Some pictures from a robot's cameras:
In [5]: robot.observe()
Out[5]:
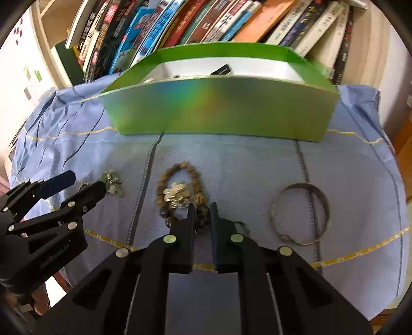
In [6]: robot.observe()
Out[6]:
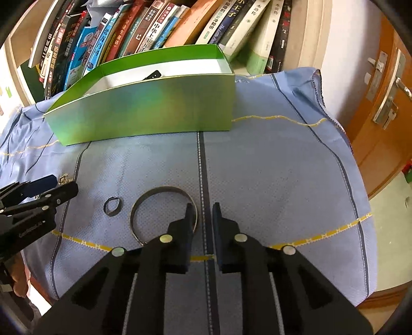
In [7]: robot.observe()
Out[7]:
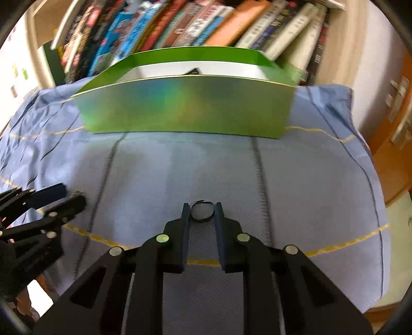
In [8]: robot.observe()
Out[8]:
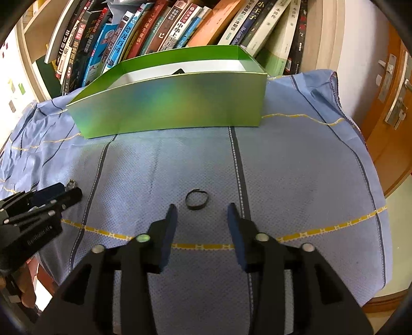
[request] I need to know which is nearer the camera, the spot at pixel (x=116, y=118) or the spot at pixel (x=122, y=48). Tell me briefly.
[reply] The spot at pixel (x=116, y=118), I think.
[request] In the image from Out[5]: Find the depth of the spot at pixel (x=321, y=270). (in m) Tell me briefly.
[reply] Depth: 0.083 m.
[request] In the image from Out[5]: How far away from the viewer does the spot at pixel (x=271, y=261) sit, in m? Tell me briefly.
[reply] Approximately 0.063 m.
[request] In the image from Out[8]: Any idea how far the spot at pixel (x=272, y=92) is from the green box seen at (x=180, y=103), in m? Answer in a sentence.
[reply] That's roughly 0.186 m.
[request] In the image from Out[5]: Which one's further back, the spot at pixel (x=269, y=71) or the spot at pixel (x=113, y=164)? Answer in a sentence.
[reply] That would be the spot at pixel (x=269, y=71).
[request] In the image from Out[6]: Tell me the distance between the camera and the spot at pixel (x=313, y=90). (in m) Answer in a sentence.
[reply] The spot at pixel (x=313, y=90) sits about 0.189 m away.
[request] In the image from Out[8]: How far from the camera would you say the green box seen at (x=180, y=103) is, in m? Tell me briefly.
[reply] Estimated at 0.169 m.
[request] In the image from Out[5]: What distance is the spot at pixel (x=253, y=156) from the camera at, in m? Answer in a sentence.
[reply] That's 0.161 m.
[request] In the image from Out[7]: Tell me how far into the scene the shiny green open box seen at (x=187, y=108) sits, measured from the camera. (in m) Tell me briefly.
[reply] 0.162 m from the camera.
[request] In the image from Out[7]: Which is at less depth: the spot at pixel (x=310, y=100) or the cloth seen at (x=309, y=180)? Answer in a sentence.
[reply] The cloth seen at (x=309, y=180) is nearer the lens.
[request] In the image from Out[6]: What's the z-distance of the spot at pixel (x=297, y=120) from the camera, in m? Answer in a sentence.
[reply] It's roughly 0.206 m from the lens.
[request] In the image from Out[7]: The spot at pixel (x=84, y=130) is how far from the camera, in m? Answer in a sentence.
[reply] The spot at pixel (x=84, y=130) sits about 0.211 m away.
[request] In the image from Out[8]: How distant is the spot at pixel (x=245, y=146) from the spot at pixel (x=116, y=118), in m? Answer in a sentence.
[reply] The distance is about 0.172 m.
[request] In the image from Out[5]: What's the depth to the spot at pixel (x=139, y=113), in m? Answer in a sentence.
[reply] It's 0.171 m away.
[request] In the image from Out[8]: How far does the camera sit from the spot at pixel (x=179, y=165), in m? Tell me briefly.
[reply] Depth: 0.166 m.
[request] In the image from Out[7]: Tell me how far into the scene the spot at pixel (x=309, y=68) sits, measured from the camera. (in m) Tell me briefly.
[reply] 0.253 m, roughly.
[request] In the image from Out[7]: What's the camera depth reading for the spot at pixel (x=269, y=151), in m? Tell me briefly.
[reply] About 0.171 m from the camera.
